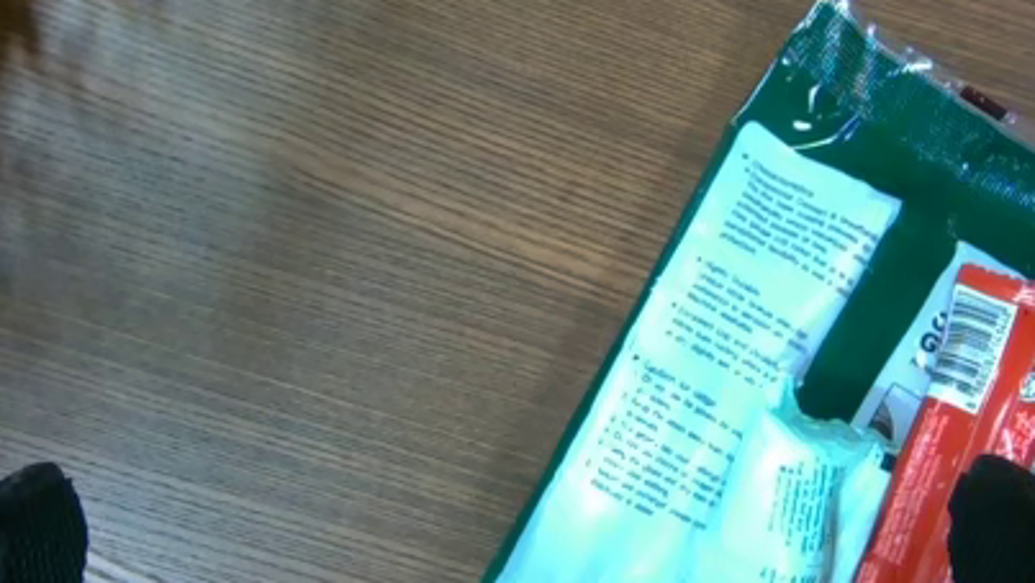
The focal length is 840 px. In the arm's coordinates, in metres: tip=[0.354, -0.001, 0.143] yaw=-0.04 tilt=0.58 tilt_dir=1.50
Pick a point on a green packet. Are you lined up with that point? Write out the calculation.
Green packet: pixel (879, 183)
Going straight down, the gripper lands at: (507, 394)
Offset right in the picture ≈ 0.109 m
Offset up in the picture ≈ 0.063 m
Picture right, in the arm's axes = (cos(yaw), sin(yaw)) = (cos(-0.04), sin(-0.04)) = (0.999, -0.040)
Picture up, in the arm's axes = (-sin(yaw), cos(yaw)) = (0.040, 0.999)
Move = offset right × picture right + offset up × picture up = 0.109 × (0.999, -0.040) + 0.063 × (0.040, 0.999) = (0.111, 0.059) m
Goal = tip + move = (0.354, -0.001) + (0.111, 0.059) = (0.465, 0.058) m
Length of the move = √(0.111² + 0.059²) = 0.126 m
Lined up (within 0.02 m)? 0.126 ≥ 0.02, so no
